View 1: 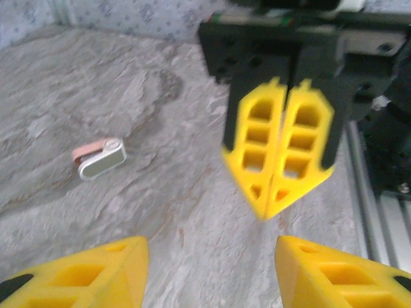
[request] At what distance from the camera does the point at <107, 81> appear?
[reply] Around 49.9cm.
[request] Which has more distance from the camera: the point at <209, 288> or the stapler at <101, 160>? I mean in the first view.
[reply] The stapler at <101, 160> is further.
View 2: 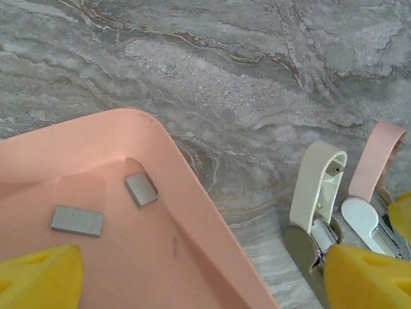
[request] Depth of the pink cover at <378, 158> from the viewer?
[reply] I'd say 20.8cm.
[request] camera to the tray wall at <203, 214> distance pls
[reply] Depth: 17.5cm.
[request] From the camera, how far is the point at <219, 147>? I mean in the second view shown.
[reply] The camera is 24.1cm from the point at <219, 147>.
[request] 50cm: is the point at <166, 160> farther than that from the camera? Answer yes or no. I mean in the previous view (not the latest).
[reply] No.
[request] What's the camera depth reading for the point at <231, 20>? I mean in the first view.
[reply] About 12.7cm from the camera.
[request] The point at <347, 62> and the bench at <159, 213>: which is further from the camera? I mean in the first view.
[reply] Looks like the bench at <159, 213>.
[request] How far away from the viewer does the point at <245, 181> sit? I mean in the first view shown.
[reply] 12.2cm.
